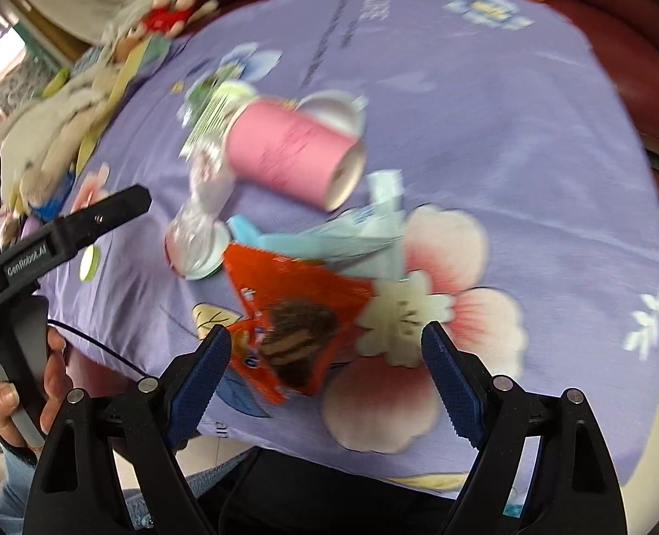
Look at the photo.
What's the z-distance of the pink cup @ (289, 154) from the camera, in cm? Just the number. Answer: 16.3
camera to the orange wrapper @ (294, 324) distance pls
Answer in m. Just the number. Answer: 0.159
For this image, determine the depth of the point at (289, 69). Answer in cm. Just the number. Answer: 27.4
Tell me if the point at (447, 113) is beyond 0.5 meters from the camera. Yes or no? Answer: No.
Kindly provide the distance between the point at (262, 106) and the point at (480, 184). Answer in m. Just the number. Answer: 0.164
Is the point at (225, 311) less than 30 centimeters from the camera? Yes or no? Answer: Yes.
